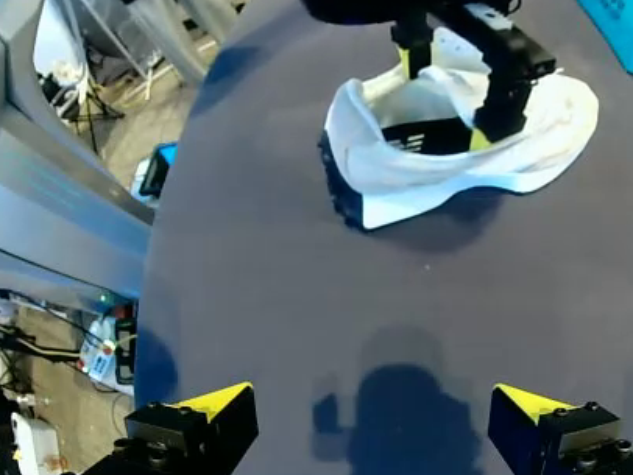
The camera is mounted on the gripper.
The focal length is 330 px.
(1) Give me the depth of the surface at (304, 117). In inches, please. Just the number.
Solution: 14.1
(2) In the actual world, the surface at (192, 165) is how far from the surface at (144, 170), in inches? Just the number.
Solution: 32.0
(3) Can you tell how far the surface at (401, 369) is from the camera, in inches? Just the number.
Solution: 9.5
